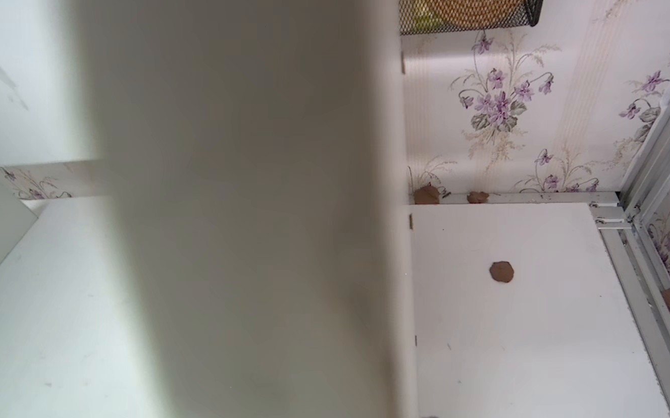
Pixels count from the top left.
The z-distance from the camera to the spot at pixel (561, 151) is 44.7 cm.
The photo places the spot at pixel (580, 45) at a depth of 36.4 cm.
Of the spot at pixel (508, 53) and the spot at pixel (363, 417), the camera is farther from the spot at pixel (508, 53).
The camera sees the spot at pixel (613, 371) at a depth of 29.3 cm.
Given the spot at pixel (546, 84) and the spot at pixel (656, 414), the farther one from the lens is the spot at pixel (546, 84).
